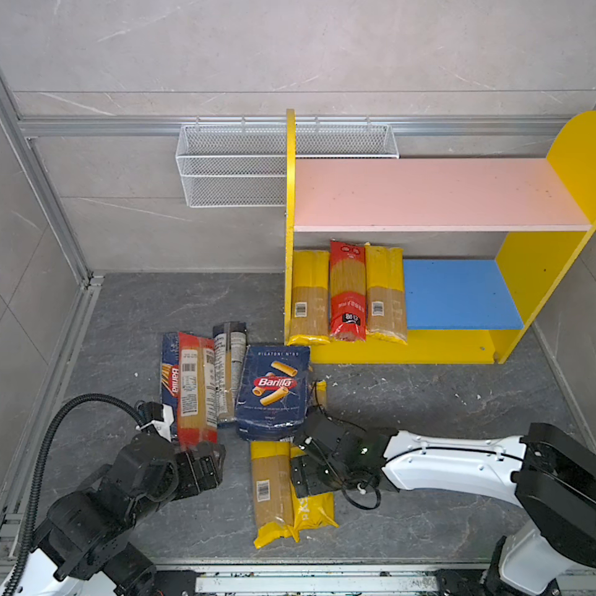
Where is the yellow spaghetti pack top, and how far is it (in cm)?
(310, 272), 99.7 cm
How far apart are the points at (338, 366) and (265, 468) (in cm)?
29.7
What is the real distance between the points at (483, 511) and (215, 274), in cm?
82.6
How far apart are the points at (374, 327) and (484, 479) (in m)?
0.428
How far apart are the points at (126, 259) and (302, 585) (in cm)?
89.8
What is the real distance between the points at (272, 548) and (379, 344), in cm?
42.6
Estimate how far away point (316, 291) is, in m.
0.955
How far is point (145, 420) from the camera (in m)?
0.650
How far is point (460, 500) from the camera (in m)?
0.853
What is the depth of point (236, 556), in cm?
79.5
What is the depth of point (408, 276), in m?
1.008
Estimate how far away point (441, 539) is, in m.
0.813
